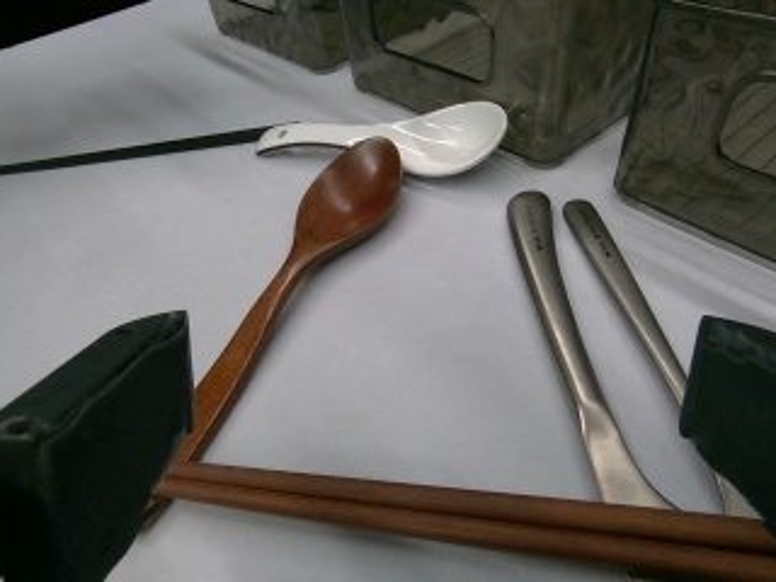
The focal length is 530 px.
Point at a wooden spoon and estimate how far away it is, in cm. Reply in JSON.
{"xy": [350, 200], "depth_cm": 21.8}
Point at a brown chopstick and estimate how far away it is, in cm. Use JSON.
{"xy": [641, 539], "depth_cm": 11.9}
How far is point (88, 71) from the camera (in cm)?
40.7
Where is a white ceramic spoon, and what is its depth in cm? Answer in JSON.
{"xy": [444, 139], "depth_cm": 24.1}
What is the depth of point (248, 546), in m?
0.143
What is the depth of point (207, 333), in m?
0.199
